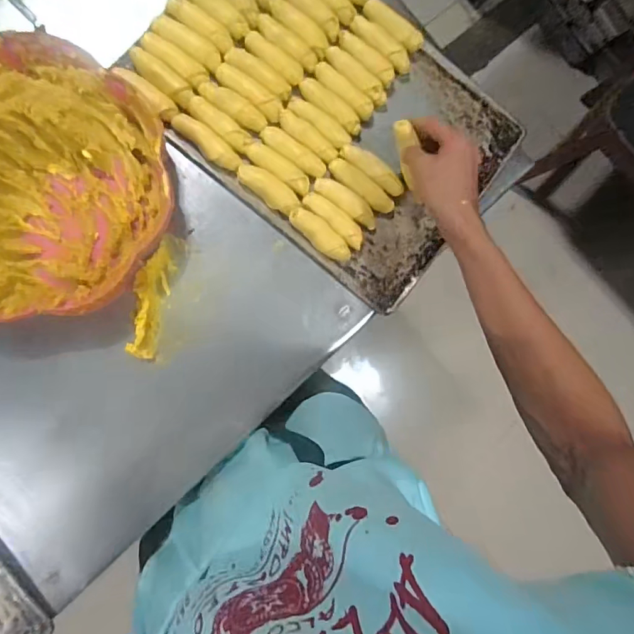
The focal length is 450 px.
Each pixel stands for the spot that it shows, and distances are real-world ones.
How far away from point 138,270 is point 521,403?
0.432 meters

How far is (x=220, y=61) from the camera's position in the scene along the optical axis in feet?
1.720

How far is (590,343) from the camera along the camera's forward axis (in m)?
1.525

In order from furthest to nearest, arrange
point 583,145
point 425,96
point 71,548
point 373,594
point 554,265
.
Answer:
point 554,265 > point 583,145 > point 425,96 > point 71,548 > point 373,594

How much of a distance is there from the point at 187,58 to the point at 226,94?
62 millimetres

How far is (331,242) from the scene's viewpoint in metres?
0.550

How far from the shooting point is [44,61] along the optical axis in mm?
466

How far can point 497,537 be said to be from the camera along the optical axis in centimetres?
125.5

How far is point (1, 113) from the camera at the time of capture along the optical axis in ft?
1.468

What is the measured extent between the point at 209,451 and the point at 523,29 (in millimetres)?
1738

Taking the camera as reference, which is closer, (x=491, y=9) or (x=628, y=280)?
(x=628, y=280)

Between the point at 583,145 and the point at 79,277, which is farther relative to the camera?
the point at 583,145

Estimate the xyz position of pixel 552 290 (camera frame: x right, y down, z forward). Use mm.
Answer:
(760, -90, 1481)

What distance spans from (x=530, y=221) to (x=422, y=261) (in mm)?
1055

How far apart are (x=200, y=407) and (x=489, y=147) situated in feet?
1.701

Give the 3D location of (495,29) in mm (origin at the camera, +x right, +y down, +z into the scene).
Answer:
(629, -1021, 1567)

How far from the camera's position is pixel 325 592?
303mm

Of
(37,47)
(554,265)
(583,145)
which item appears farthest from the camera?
(554,265)

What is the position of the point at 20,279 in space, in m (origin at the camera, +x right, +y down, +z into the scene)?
(-0.327, -0.042, 0.476)

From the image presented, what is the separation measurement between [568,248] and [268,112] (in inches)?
48.41

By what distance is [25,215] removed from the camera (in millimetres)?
487

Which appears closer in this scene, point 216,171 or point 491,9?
point 216,171

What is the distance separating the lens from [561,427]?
39.6 cm
